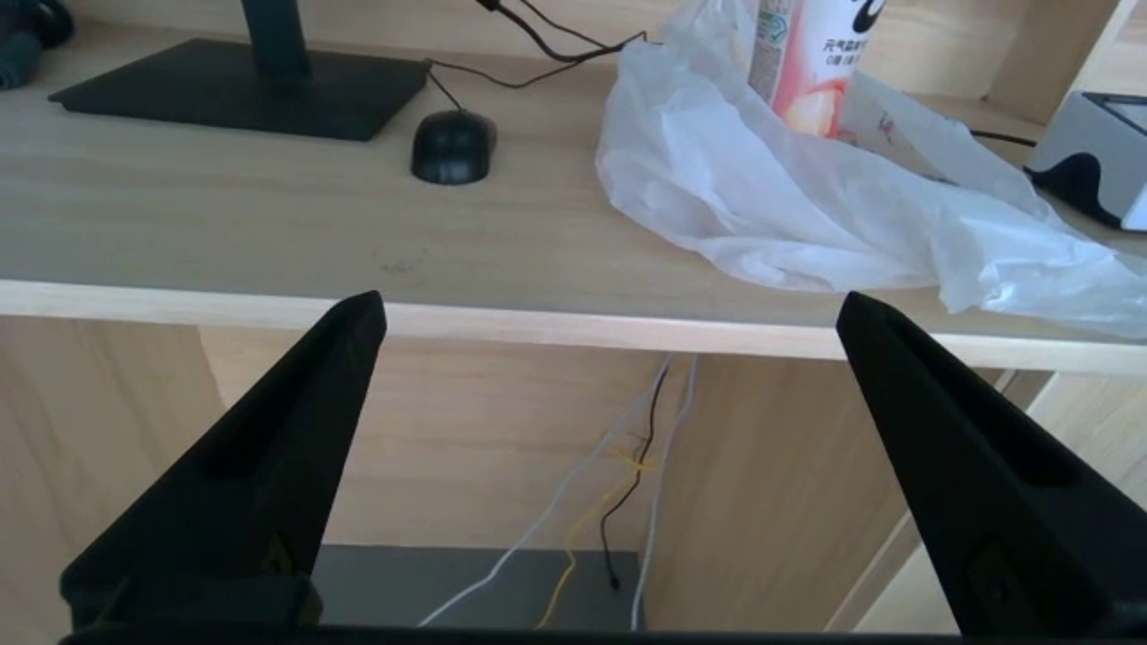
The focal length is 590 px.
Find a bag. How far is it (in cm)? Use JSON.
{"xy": [889, 206], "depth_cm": 25.5}
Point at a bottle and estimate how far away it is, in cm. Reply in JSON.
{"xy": [814, 33], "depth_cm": 29.7}
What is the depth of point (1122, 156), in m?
0.39
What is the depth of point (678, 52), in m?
0.38
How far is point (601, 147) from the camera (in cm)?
36.4
